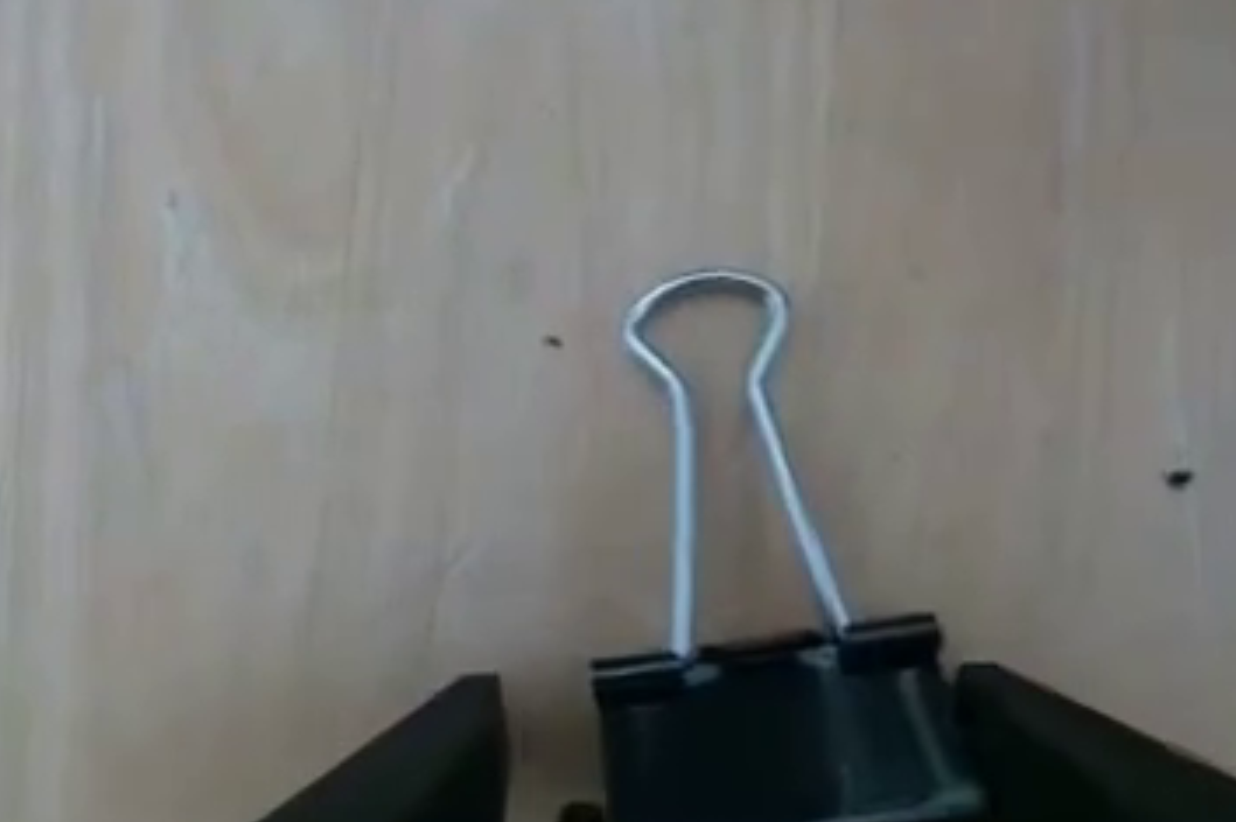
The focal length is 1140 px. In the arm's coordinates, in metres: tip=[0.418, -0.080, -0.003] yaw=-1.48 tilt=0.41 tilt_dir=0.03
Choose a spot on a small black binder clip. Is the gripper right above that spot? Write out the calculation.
Small black binder clip: pixel (772, 757)
Where the gripper would land: (720, 704)
Gap right in the picture ≈ 0.004 m
Gap up in the picture ≈ -0.004 m
Picture right, in the arm's axes = (cos(yaw), sin(yaw)) = (cos(-1.48), sin(-1.48)) = (0.091, -0.996)
Picture up, in the arm's axes = (-sin(yaw), cos(yaw)) = (0.996, 0.091)
Move = gap right × picture right + gap up × picture up = 0.004 × (0.091, -0.996) + (-0.004) × (0.996, 0.091) = (-0.004, -0.004) m
Target = tip + move = (0.418, -0.080) + (-0.004, -0.004) = (0.414, -0.084) m
Distance to move = √((-0.004)² + (-0.004)²) = 0.006 m
Lined up (within 0.02 m)? 0.006 < 0.02, so yes
